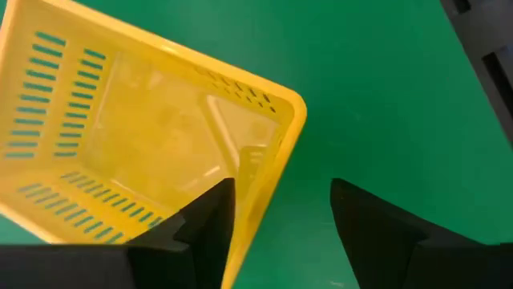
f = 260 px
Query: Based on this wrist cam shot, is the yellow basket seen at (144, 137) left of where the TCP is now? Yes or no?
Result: yes
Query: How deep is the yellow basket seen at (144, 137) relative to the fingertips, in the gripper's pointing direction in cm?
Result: about 7.0 cm
